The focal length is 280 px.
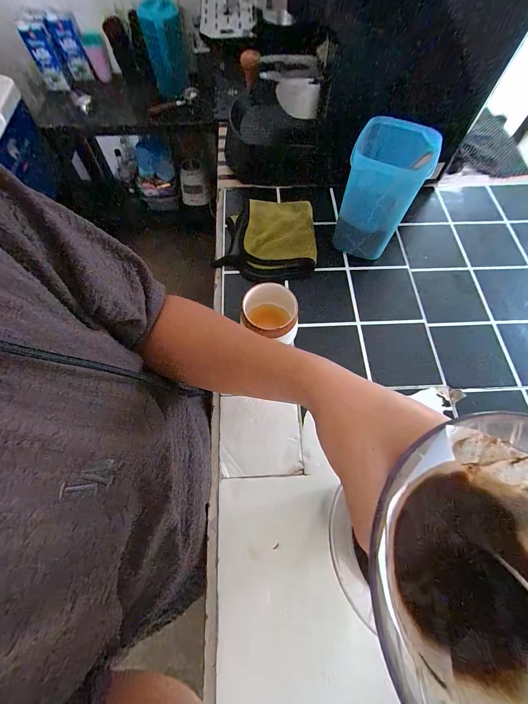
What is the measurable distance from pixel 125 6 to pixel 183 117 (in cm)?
36.5

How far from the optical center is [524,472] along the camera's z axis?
0.12m

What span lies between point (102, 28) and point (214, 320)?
5.461ft

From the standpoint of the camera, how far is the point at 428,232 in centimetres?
50.4

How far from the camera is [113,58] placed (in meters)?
1.23

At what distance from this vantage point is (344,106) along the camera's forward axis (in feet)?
1.54

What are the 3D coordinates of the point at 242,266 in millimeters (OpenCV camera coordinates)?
(-34, -135, 448)

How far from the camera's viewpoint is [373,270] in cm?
46.0

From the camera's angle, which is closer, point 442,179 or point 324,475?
point 324,475

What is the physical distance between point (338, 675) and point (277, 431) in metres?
0.23

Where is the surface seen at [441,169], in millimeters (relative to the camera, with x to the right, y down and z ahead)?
(321, -329, 514)

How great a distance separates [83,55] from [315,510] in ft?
6.26

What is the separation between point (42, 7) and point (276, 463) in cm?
189.1

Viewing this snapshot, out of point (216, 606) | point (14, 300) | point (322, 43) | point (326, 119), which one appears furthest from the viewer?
point (326, 119)

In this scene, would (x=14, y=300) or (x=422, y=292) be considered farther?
(x=422, y=292)

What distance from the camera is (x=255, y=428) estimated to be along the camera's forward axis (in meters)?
0.35

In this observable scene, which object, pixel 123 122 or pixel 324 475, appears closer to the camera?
pixel 324 475

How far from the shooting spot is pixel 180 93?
1228 mm

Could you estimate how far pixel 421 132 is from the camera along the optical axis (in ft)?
1.16

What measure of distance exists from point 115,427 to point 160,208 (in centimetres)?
176.8

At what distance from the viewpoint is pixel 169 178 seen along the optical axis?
153.1 centimetres

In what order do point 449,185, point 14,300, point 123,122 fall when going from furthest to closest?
1. point 123,122
2. point 449,185
3. point 14,300

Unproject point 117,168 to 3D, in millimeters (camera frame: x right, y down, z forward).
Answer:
(-774, -971, 1505)
